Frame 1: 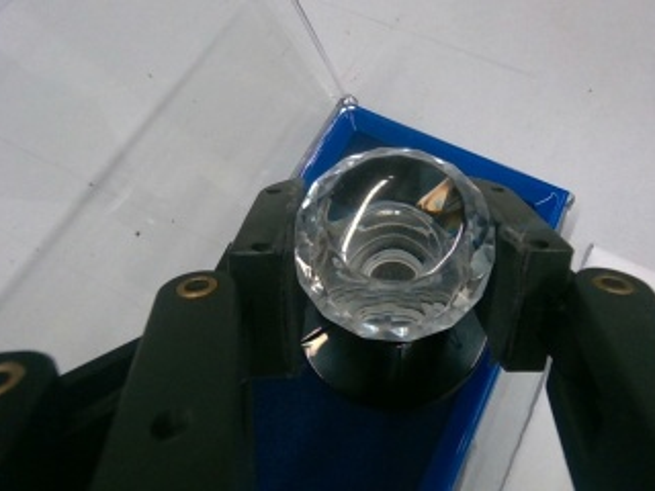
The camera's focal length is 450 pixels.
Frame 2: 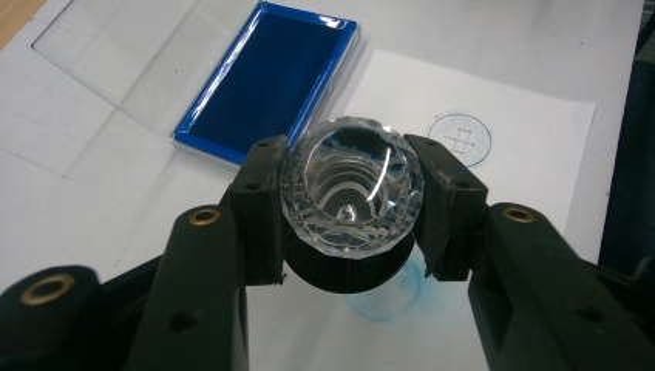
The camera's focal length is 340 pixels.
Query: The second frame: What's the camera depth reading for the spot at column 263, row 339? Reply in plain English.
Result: Approximately 18.9 cm.
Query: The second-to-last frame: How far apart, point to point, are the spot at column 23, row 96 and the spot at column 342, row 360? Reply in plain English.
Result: They're about 18.1 cm apart.
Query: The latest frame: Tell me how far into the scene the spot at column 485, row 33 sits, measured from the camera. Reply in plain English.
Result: Looks like 24.7 cm.
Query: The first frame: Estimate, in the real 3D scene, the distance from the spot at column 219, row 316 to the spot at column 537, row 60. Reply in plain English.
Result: Just about 17.2 cm.
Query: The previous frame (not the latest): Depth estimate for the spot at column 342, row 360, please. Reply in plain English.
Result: 11.1 cm, roughly.
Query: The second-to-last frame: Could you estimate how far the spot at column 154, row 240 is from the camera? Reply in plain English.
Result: Around 16.5 cm.
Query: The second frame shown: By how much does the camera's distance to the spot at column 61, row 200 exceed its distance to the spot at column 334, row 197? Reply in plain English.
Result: Something like 13.6 cm.
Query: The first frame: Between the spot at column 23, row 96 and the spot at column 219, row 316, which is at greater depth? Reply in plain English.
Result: The spot at column 23, row 96 sits farther back.
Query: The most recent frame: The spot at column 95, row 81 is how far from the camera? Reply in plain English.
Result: 27.9 cm, roughly.
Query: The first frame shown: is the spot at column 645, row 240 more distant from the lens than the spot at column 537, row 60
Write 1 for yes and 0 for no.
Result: 0
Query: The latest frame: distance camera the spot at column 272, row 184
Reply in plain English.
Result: Looks like 8.5 cm.
